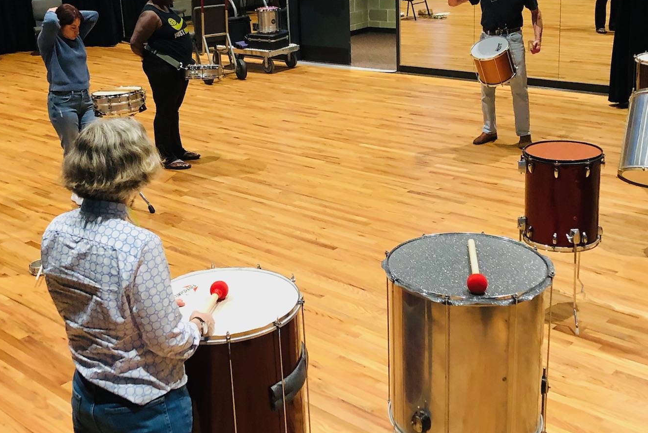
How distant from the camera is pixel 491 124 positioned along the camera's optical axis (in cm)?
668

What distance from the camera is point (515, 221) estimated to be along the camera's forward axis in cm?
512

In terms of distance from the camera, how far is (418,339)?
2403mm

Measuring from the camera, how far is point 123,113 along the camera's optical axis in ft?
17.3

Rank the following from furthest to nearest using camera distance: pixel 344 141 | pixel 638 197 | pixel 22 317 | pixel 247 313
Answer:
pixel 344 141, pixel 638 197, pixel 22 317, pixel 247 313

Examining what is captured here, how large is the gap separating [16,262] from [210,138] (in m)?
2.81

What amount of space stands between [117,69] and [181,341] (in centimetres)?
928

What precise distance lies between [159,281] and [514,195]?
392cm

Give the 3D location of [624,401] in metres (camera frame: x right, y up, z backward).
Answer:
(1.15, -0.70, -3.34)

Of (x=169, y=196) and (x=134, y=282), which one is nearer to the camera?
(x=134, y=282)

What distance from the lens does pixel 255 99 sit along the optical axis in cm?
881

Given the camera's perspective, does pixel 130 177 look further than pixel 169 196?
No

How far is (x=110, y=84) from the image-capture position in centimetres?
968

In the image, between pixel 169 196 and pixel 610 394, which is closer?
pixel 610 394

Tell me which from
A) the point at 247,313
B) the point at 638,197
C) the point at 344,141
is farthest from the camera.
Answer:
the point at 344,141

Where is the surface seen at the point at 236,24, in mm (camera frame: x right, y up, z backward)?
(-1157, 2543, -11105)

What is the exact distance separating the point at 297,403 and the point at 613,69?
240 inches

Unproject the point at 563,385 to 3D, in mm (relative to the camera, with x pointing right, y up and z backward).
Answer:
(948, -670, -3453)

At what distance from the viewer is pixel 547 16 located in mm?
8202

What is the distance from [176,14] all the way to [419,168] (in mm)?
2123

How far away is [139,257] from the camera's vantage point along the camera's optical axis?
1.95 meters

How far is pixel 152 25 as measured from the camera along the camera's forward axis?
588 cm

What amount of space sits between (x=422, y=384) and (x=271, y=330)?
18.8 inches
